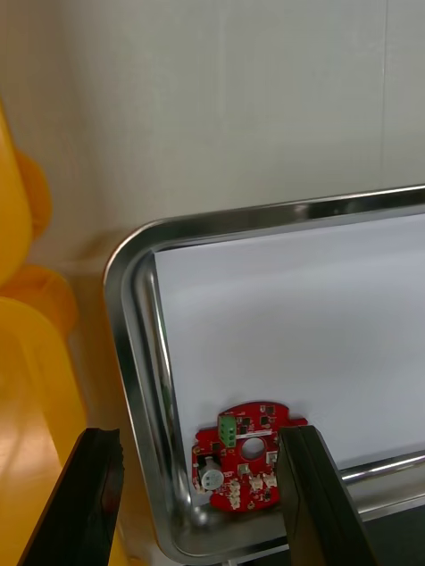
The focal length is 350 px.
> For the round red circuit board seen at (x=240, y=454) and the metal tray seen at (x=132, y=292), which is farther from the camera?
The round red circuit board
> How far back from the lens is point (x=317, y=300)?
23.9 centimeters
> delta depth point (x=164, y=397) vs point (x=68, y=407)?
8.4 centimeters
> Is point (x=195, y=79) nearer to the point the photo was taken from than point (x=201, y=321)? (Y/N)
Y
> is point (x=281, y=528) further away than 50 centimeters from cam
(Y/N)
N
